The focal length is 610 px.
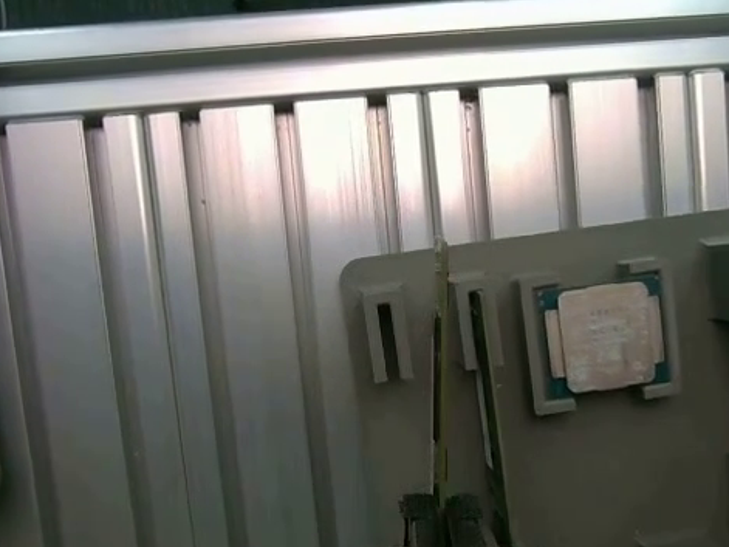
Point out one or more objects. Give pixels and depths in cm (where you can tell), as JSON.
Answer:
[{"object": "ram", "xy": [440, 386]}, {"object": "gray holder", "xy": [595, 481], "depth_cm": 25.6}]

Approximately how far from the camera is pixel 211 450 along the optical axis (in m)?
0.268

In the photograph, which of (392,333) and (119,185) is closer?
(392,333)

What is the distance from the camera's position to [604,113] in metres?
0.268

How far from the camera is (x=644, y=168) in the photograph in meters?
0.269

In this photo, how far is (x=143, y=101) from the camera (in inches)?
10.51

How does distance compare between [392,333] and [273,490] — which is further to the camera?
[273,490]

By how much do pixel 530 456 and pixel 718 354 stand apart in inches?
3.74

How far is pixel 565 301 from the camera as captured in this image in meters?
0.244

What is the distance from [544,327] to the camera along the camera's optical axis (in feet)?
0.804

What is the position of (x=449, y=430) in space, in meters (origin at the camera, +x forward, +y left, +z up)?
(0.256, -0.037, -0.067)

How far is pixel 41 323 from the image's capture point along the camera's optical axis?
269 mm

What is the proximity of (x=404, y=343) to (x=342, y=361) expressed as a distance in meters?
0.038

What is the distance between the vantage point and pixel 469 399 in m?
0.255

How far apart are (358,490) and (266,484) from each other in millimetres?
40

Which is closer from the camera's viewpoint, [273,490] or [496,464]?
[496,464]

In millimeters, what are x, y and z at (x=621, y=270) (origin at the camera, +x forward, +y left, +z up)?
(252, -109, 1)

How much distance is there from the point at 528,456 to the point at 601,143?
0.142 m
